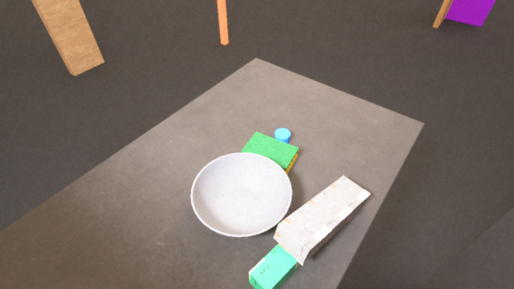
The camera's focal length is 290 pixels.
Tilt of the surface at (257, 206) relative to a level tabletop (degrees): 0
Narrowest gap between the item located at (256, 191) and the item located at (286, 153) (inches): 1
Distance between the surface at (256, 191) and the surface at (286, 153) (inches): 4
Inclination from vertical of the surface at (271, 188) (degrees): 44
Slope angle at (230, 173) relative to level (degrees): 49
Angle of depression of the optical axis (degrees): 46
